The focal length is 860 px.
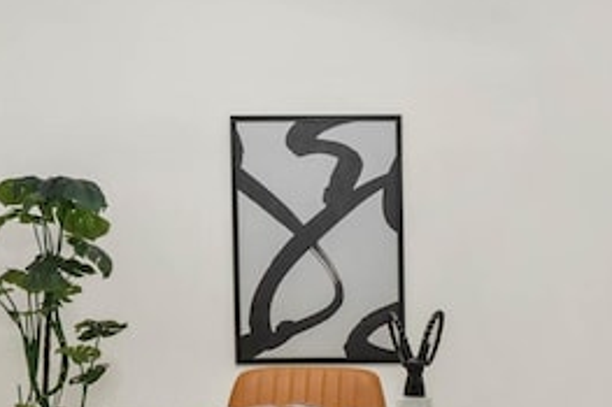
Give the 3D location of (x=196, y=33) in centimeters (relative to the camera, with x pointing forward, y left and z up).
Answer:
(436, 55, 84)

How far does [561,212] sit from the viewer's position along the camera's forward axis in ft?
13.9

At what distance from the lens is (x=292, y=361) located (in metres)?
4.16

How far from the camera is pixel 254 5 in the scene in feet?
14.3

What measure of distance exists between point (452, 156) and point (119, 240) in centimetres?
169

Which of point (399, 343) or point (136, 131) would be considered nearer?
point (399, 343)

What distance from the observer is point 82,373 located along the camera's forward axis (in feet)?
12.7

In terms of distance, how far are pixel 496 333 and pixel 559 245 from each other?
54 centimetres

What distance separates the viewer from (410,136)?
14.0ft

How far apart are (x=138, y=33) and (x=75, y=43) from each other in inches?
12.5

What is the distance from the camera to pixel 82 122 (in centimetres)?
432

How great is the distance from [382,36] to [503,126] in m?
0.75

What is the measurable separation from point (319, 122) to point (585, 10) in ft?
4.72

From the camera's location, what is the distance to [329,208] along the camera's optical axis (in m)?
4.22

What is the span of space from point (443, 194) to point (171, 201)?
4.41 feet

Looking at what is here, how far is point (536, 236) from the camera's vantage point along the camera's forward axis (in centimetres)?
423

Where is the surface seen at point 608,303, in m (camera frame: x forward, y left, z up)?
(4.19, -1.48, -0.49)

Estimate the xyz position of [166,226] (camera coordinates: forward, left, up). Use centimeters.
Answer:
(425, 69, -12)

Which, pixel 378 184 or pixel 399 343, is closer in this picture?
pixel 399 343

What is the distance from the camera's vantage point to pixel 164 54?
4.35 m

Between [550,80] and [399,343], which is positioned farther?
[550,80]
